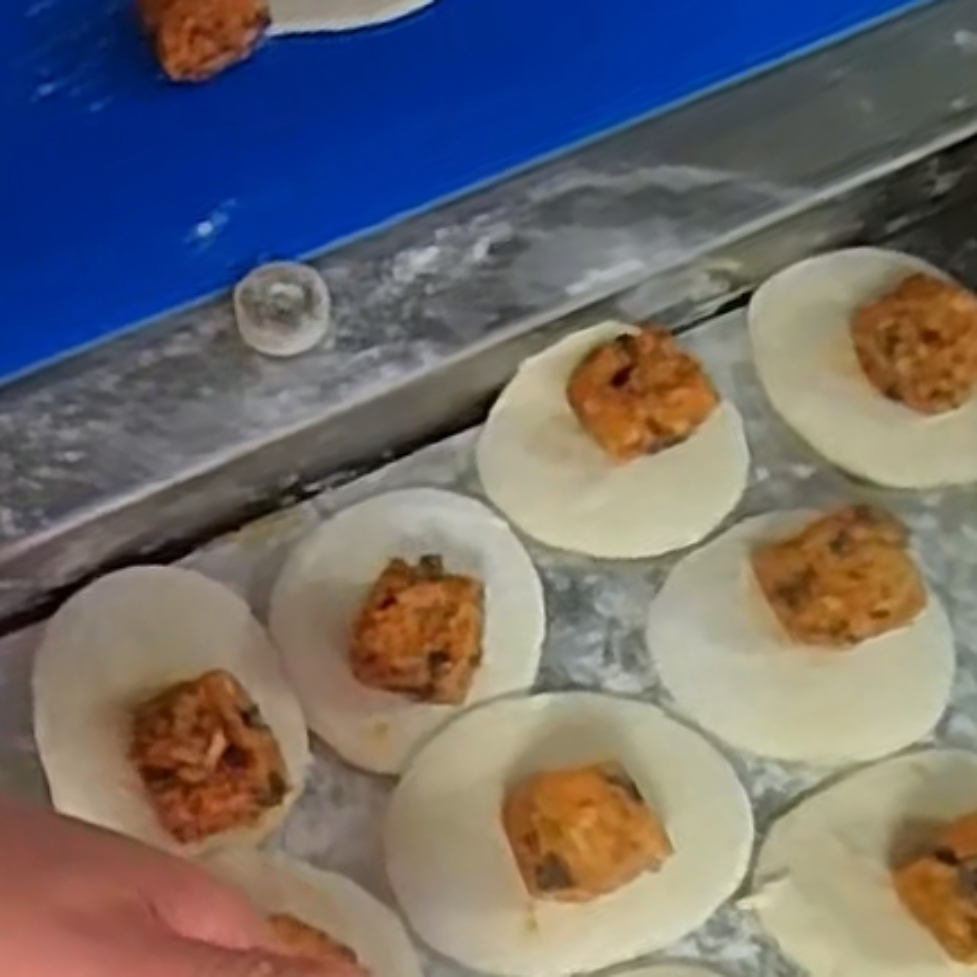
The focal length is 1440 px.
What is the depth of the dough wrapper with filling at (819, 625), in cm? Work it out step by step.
Endpoints: (645, 640), (953, 640)
Physical size ≈ 9.4 cm
Size in pixels = 953 − 645 = 308 px
Distance = focal length × physical size ÷ size in pixels = 1440 × 9.4 ÷ 308 = 43.9 cm
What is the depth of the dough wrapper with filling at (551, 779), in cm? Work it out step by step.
Endpoints: (382, 839), (753, 839)
Physical size ≈ 10.7 cm
Size in pixels = 753 − 382 = 371 px
Distance = focal length × physical size ÷ size in pixels = 1440 × 10.7 ÷ 371 = 41.5 cm
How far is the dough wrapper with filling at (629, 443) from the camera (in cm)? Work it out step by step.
Endpoints: (475, 452), (750, 452)
Physical size ≈ 9.0 cm
Size in pixels = 750 − 475 = 275 px
Distance = focal length × physical size ÷ size in pixels = 1440 × 9.0 ÷ 275 = 47.1 cm
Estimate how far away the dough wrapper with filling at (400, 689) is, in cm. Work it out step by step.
Endpoints: (296, 699), (528, 550)
Physical size ≈ 8.5 cm
Size in pixels = √((528 − 296)² + (699 − 550)²) = 276 px
Distance = focal length × physical size ÷ size in pixels = 1440 × 8.5 ÷ 276 = 44.3 cm
